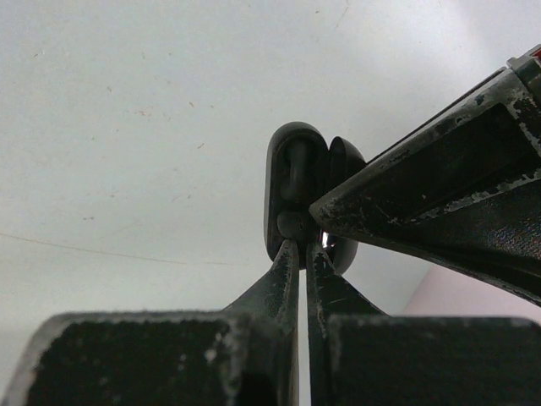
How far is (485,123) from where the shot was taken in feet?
0.285

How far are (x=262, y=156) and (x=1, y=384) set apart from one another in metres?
0.311

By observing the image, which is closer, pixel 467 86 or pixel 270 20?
pixel 270 20

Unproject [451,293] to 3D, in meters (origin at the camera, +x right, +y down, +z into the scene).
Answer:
(0.288, 0.145, 0.551)

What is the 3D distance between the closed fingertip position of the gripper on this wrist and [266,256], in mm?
278

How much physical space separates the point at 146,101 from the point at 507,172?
273 millimetres

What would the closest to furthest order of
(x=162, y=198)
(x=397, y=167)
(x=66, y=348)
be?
(x=66, y=348) → (x=397, y=167) → (x=162, y=198)

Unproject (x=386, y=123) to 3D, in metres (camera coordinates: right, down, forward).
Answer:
(0.139, -0.094, 0.422)

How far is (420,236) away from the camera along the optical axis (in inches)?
4.58

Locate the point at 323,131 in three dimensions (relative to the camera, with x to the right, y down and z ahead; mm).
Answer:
(57, -76, 386)

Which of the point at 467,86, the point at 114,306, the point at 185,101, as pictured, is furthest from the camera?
the point at 467,86

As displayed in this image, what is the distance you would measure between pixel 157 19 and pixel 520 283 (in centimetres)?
28.7

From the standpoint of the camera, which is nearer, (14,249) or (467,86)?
(14,249)

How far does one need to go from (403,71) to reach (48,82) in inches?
13.41

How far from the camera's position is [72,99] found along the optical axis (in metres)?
0.277

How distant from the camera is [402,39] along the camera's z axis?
38.3cm

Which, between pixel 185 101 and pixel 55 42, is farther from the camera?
pixel 185 101

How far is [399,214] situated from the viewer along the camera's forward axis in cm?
11.7

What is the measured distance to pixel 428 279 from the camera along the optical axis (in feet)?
1.926

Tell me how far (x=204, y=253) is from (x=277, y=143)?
0.259 meters

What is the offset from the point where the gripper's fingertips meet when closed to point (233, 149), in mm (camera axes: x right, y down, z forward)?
(-48, -69, 201)

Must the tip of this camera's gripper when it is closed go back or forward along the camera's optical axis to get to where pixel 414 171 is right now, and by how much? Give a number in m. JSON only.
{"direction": "back", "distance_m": 0.042}

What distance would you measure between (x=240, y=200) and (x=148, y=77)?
14.3 centimetres

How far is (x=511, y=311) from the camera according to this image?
18.89 inches

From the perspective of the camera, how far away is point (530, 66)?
74 millimetres

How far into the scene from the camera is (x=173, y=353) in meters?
0.033

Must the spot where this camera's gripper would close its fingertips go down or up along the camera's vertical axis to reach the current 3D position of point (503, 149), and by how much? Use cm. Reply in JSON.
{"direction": "up", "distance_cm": 3.2}
